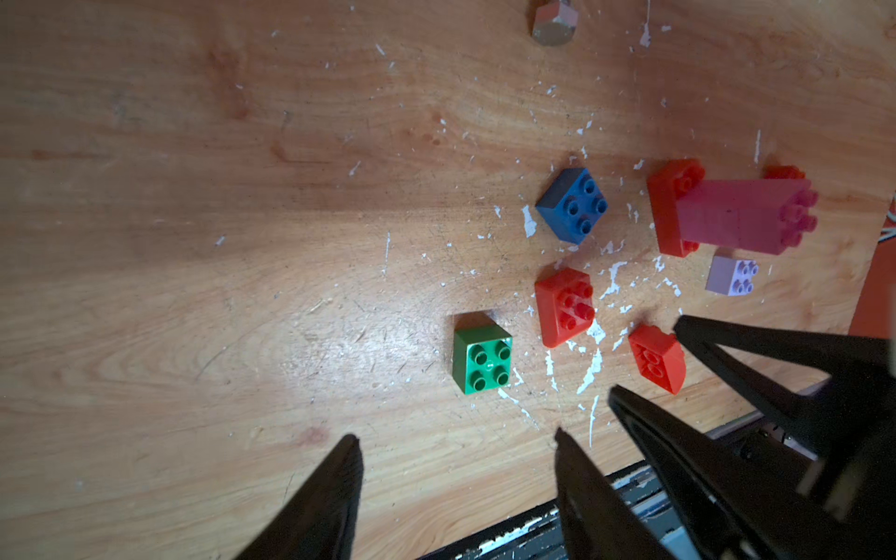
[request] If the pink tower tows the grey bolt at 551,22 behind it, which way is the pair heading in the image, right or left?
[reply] right
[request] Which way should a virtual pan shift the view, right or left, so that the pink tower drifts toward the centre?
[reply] right
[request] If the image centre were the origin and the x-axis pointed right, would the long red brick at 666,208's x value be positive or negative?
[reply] positive
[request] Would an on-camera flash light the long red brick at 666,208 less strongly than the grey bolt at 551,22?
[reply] yes
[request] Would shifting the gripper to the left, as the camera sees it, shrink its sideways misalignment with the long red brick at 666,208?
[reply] no
